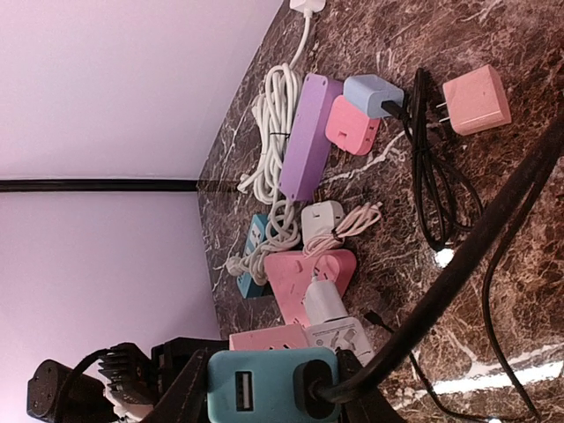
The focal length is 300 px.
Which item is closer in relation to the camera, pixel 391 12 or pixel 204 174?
pixel 391 12

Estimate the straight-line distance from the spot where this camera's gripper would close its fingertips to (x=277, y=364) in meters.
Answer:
0.017

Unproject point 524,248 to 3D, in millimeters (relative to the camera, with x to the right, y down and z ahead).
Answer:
(176, 25, 160)

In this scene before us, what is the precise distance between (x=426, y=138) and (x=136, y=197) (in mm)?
891

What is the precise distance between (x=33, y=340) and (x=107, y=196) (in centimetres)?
49.4

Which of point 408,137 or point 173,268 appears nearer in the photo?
point 408,137

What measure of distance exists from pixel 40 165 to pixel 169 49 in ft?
1.783

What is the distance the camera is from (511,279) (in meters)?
0.168

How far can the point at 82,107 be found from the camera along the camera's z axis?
0.583 metres

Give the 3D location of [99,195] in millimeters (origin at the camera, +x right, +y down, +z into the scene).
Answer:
(-556, -54, 851)

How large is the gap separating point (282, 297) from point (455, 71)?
0.323m

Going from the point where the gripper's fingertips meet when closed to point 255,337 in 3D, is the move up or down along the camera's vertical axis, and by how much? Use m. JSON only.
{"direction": "down", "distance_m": 0.046}

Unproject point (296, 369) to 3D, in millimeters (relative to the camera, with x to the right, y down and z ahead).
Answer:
(6, 44, 77)

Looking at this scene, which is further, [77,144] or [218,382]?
[77,144]

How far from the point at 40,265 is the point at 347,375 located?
0.907m

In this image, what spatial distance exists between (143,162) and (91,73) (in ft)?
1.164

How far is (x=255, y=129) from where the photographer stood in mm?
554

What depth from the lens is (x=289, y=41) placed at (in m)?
0.436

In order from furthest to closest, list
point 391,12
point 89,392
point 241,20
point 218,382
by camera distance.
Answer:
point 241,20, point 391,12, point 89,392, point 218,382

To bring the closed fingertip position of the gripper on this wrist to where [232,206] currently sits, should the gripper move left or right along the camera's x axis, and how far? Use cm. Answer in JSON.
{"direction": "left", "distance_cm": 9.2}

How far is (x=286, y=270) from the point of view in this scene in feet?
1.210

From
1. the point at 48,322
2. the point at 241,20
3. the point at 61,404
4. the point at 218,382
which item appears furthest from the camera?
the point at 48,322

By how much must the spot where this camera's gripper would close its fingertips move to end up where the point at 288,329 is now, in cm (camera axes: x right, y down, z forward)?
(1.1, 4.2, 13.7)

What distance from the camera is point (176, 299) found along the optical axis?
79.8cm

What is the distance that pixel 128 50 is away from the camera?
0.495 meters

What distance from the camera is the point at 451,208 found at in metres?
0.216

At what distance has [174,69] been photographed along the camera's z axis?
571mm
